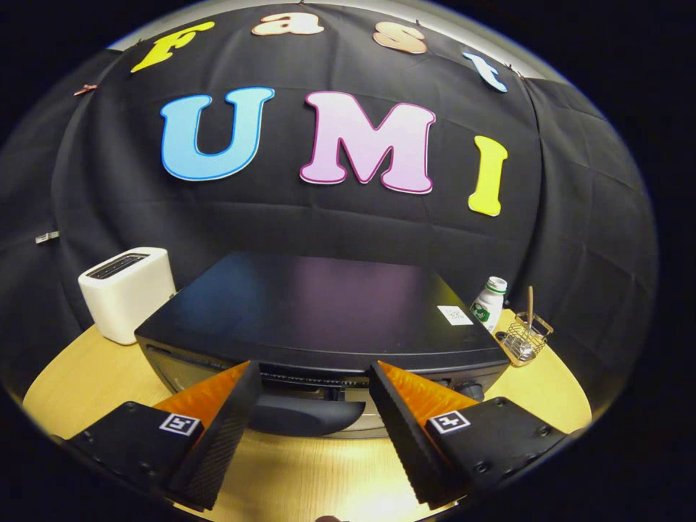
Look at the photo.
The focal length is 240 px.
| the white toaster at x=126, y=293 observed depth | 26.8 centimetres. |
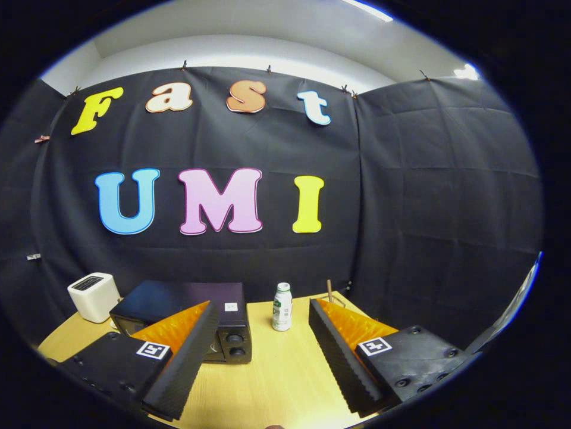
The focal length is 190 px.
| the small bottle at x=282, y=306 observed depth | 52.6 centimetres. |
